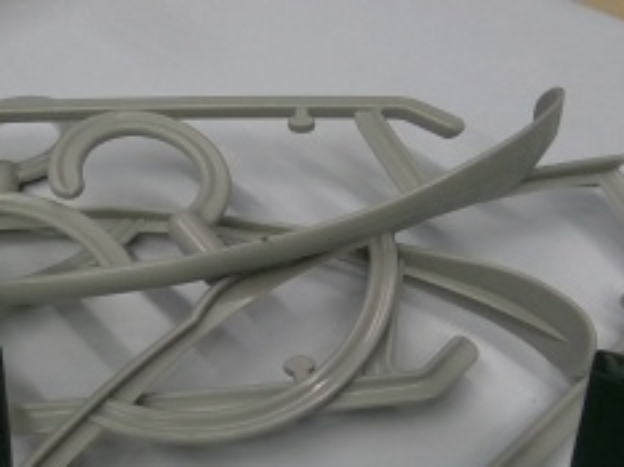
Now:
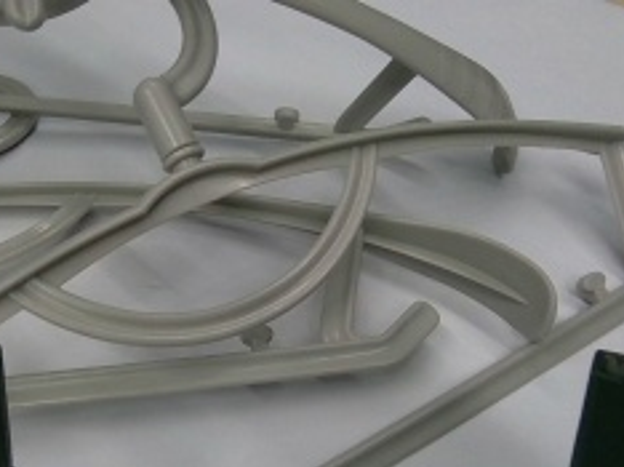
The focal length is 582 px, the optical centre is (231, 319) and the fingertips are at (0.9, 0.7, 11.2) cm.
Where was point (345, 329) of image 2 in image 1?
[386, 362]
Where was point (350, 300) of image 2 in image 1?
[391, 331]
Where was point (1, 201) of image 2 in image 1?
[51, 224]
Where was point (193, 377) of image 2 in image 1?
[240, 408]
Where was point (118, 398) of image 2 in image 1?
[168, 428]
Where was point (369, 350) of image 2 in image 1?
[409, 384]
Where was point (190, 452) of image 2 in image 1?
out of view
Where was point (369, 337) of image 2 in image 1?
[409, 371]
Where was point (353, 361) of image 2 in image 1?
[393, 394]
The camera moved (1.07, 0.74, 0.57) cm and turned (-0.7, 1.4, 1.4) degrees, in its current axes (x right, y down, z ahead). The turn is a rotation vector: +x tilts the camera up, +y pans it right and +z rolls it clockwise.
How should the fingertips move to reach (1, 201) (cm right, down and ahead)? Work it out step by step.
Match in image 1: (51, 224)
Lens distortion: small
With the camera's turn undone = (51, 224) rotated by (0.7, -1.4, -1.4) degrees = (33, 221)
Shift in x = 33 − 1 = 32 px
Pixels from centre = 33 − 231 = -198 px
Depth = (focal length × move right − pixels from centre × move ahead) ÷ shift = (582 × 1.07 − (-198) × 0.57) ÷ 32 = (622.74 − (-112.86)) ÷ 32 = 735.6 ÷ 32 = 23.0 cm
Right of the camera = (x − centre x) × depth ÷ focal length = (1 − 231) × 23.0 ÷ 582 = -9.1 cm
Down from the camera = (y − centre y) × depth ÷ focal length = (201 − 319) × 23.0 ÷ 582 = -4.7 cm
From the fingertips = (right, down, depth) − fingertips = (-9.1, -4.7, 23.0) − (0.9, 0.7, 11.2) = (-10.0, -5.4, 11.8) cm
Between the fingers? no
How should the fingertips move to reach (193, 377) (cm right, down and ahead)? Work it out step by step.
Match in image 1: (240, 408)
Lens distortion: small
With the camera's turn undone = (240, 408) rotated by (0.7, -1.4, -1.4) degrees = (228, 401)
Shift in x = 228 − 193 = 35 px
Pixels from centre = 228 − 231 = -3 px
Depth = (focal length × move right − pixels from centre × move ahead) ÷ shift = (582 × 1.07 − (-3) × 0.57) ÷ 35 = (622.74 − (-1.71)) ÷ 35 = 624.45 ÷ 35 = 17.8 cm
Right of the camera = (x − centre x) × depth ÷ focal length = (193 − 231) × 17.8 ÷ 582 = -1.2 cm
Down from the camera = (y − centre y) × depth ÷ focal length = (377 − 319) × 17.8 ÷ 582 = 1.8 cm
From the fingertips = (right, down, depth) − fingertips = (-1.2, 1.8, 17.8) − (0.9, 0.7, 11.2) = (-2.1, 1.1, 6.6) cm
Between the fingers? no
